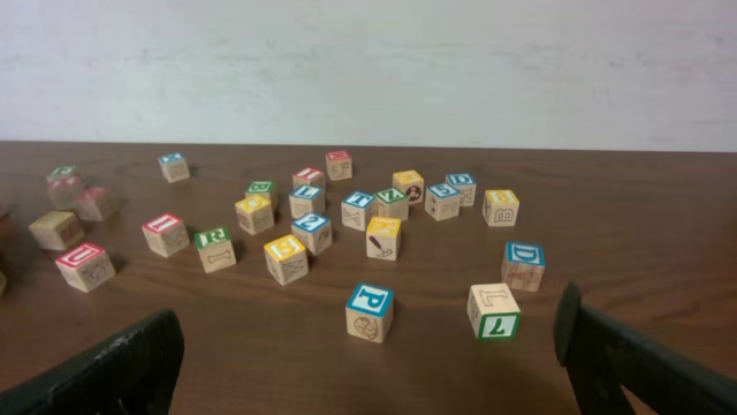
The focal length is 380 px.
Report the distance the yellow-topped cube at pixel 385,226 lies ahead of the fingertips along the gripper's heading. Measure in cm.
approx. 25.7 centimetres

remaining TCP advance to the block at pixel 370,307 in cm?
approx. 15.5 centimetres

Given the gripper's current pointing direction, how far ahead of the fingertips is the yellow-faced cube at pixel 285,251 in cm?
approx. 22.2 centimetres

Operator check: the yellow-faced cube at pixel 285,251 left or right of TCP?
left

Relative to the gripper, how far over to the left or right is the block at pixel 370,307 in cm?
right by 0.3 centimetres

What's the left-right separation from the fingertips to the yellow-topped cube at pixel 385,226 in cm?
right by 1.8 centimetres

